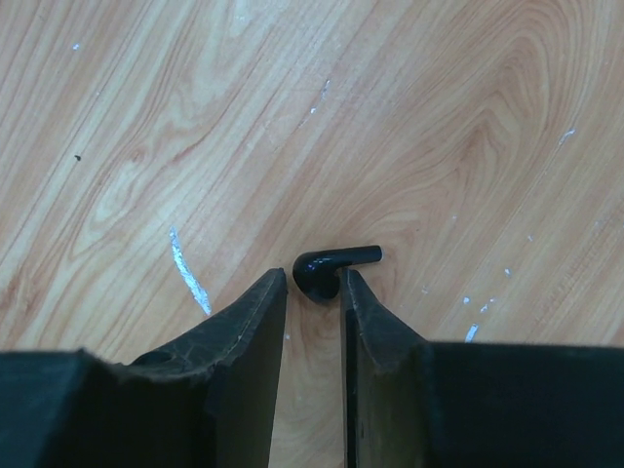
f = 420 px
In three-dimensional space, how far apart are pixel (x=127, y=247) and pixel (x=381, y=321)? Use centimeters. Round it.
10 cm
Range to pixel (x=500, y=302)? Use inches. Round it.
6 in
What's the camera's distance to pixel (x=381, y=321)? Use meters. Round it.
0.10 m
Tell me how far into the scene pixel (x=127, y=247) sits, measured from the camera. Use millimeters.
153 mm
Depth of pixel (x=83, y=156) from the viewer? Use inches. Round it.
6 in
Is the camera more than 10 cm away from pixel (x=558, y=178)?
yes
